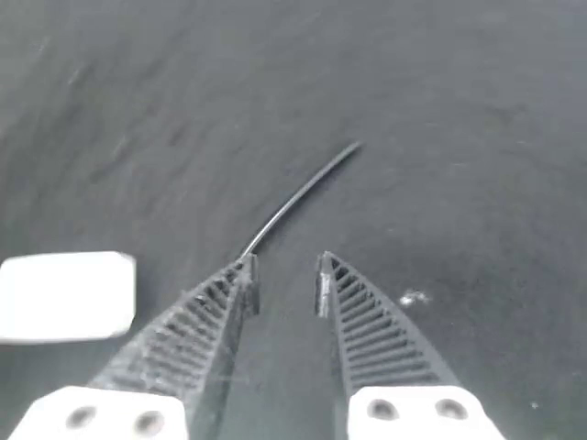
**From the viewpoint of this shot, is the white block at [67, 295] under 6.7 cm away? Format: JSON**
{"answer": false}

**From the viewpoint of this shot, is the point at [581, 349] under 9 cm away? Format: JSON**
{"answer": false}

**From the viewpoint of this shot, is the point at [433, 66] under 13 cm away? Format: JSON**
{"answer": false}

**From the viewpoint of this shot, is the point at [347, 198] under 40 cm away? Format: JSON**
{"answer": true}

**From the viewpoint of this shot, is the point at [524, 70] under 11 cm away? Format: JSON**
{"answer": false}

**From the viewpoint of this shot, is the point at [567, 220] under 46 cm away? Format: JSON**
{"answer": true}

